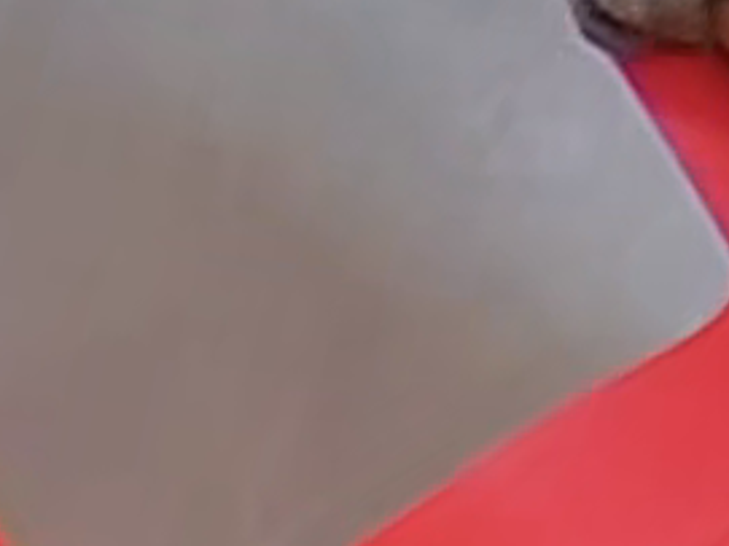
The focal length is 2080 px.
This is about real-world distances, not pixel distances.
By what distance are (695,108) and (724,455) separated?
14.6 cm

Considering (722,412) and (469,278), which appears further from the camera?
(469,278)

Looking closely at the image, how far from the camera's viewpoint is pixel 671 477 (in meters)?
0.510

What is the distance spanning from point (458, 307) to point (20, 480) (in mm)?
231

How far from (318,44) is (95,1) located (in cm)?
13.8

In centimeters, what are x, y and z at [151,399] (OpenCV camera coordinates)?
(-10.3, 6.1, 102.4)

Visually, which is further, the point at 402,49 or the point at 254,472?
the point at 402,49

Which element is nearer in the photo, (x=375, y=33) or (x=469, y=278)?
(x=469, y=278)

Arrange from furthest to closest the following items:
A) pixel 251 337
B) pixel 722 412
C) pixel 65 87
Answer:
1. pixel 65 87
2. pixel 251 337
3. pixel 722 412

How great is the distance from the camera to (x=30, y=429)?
1.029 metres

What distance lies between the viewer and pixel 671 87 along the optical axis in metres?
0.636

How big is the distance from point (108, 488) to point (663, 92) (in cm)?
48.9

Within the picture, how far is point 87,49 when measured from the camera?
125.4 cm

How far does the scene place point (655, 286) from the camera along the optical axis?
3.376 feet

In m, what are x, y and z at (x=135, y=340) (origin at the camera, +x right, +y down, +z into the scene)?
(-0.109, 0.032, 1.009)

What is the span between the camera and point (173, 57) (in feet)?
4.124

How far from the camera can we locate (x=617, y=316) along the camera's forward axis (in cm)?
103.1

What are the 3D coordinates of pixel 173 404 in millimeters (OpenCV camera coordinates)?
(-93, 64, 1026)

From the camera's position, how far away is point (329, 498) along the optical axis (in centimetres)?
105.6

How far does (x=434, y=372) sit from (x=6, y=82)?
38.3 centimetres

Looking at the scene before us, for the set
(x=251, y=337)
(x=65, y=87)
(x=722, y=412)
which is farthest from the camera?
(x=65, y=87)

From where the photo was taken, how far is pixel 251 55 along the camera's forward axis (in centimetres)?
126.6

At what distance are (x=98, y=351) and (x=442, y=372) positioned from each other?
168mm
